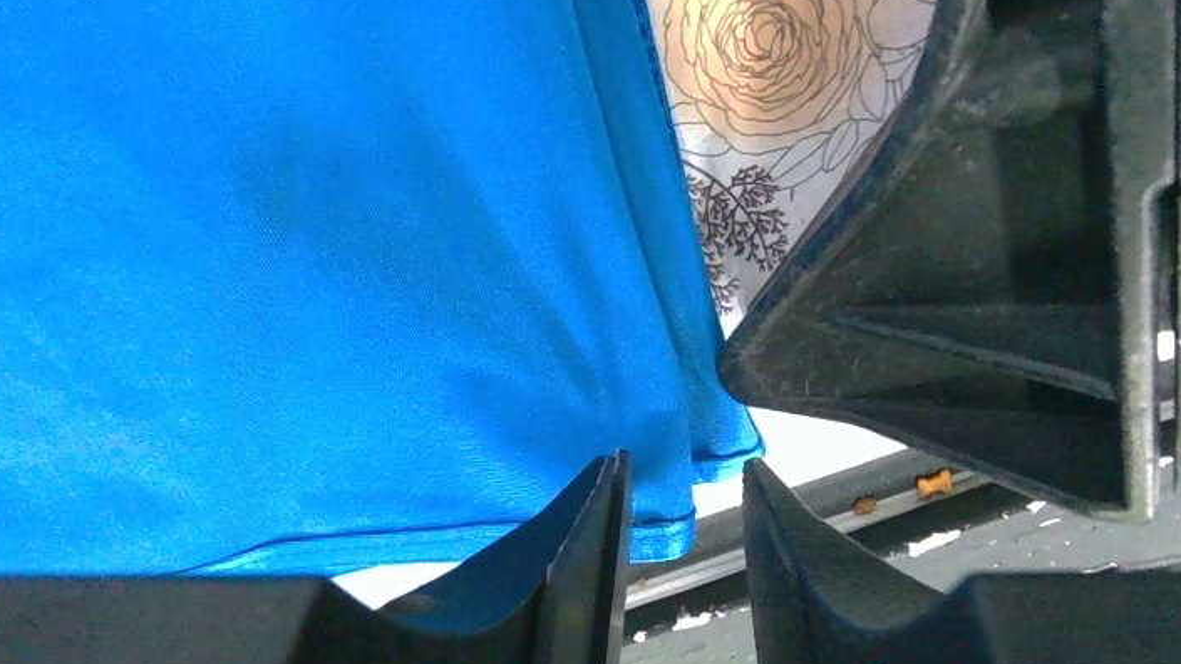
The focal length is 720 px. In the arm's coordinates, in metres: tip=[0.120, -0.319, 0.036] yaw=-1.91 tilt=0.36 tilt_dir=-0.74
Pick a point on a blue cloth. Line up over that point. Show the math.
Blue cloth: pixel (345, 307)
Where the gripper would land: (670, 413)
Error right in the picture ≈ -0.067 m
Error up in the picture ≈ 0.028 m
Picture right, in the arm's axes = (cos(yaw), sin(yaw)) = (cos(-1.91), sin(-1.91)) = (-0.333, -0.943)
Picture up, in the arm's axes = (-sin(yaw), cos(yaw)) = (0.943, -0.333)
Move = error right · picture right + error up · picture up = -0.067 · (-0.333, -0.943) + 0.028 · (0.943, -0.333) = (0.049, 0.054) m
New position = tip + move = (0.120, -0.319) + (0.049, 0.054) = (0.169, -0.265) m
Length of the move = √(0.049² + 0.054²) = 0.073 m
Lined up before moving (within 0.02 m)? 0.073 ≥ 0.02, so no
